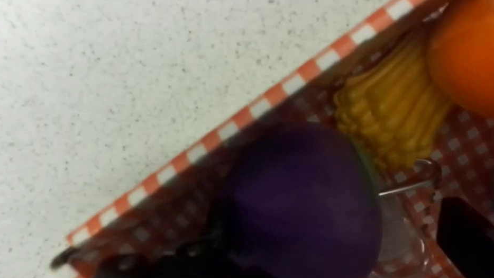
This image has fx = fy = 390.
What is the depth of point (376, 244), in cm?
15.2
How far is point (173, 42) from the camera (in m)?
0.189
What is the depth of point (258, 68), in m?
0.192
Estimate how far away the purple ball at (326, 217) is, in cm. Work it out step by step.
Real size ≈ 6.5 cm
Endpoints: (231, 169), (380, 244)
Size in pixels = √((380 − 231)² + (244 − 169)²) = 167 px
Distance from the camera = focal length × real size / size in pixels = 390 × 6.5 / 167 = 15.2 cm
